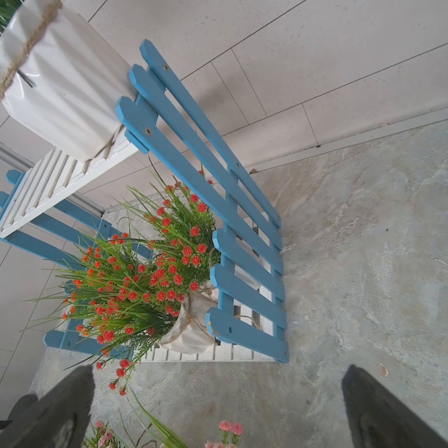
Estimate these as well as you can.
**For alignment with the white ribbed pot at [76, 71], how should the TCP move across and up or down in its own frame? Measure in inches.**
It's 4.0in left and 3.9in up in the gripper's frame.

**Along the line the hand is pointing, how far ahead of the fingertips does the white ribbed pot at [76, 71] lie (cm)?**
That'd be 14.5cm.

